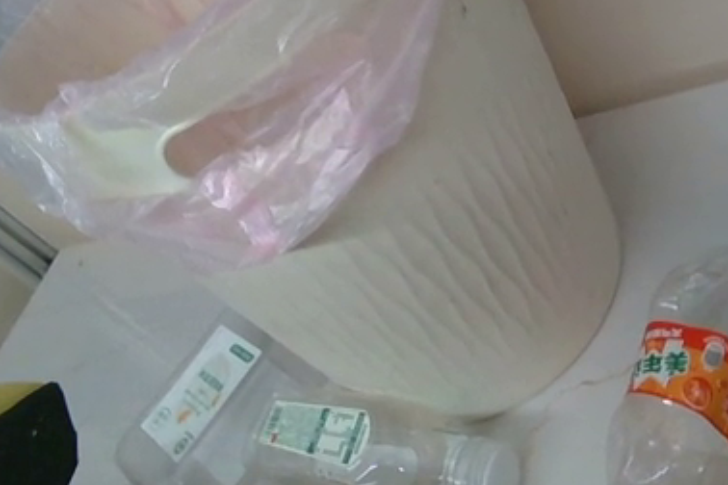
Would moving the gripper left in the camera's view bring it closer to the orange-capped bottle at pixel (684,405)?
No
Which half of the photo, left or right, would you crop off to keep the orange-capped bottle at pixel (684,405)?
Left
